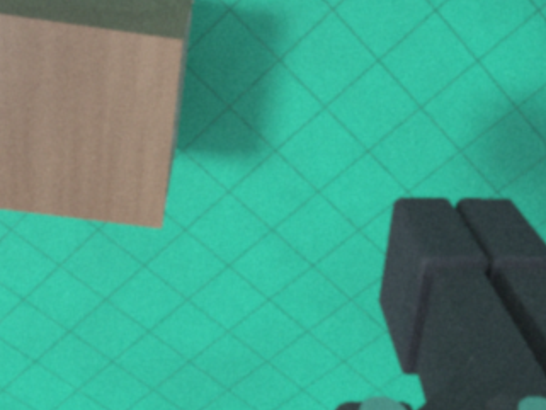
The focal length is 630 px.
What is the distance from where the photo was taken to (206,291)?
18.7 centimetres

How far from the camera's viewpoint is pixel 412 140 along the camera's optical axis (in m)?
0.167

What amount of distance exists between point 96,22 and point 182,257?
8.5cm

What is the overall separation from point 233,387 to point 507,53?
0.129 metres

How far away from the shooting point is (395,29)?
15.2cm

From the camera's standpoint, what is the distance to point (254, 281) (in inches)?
7.34

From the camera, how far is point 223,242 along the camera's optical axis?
17.9cm

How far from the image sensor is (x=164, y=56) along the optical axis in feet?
0.366

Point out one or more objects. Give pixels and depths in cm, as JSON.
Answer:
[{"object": "cube", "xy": [72, 97], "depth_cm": 11.4}]

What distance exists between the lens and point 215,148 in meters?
0.165

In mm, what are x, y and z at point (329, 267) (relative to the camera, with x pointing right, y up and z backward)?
(16, -18, -186)

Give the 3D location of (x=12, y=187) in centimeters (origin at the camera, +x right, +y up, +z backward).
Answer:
(-5.2, 0.3, -12.2)

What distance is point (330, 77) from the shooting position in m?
0.157
